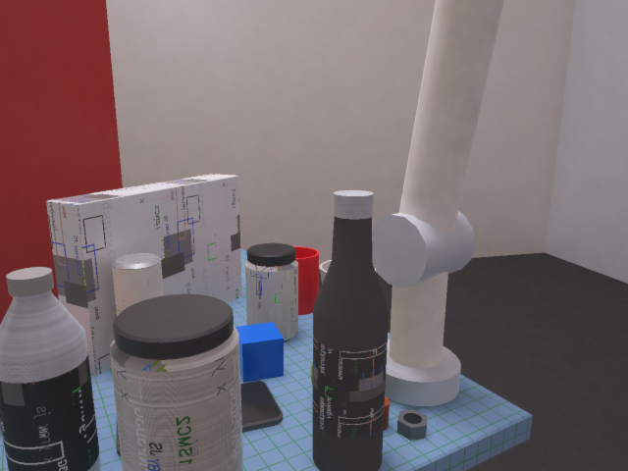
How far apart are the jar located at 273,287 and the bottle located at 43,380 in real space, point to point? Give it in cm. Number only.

30.4

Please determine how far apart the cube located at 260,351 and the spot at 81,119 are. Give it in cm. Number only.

43.5

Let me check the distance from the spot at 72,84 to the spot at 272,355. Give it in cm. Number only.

47.6

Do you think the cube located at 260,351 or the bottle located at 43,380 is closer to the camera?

bottle

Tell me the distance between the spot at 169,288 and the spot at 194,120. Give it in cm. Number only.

216.0

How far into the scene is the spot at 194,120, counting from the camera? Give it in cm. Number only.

262.2

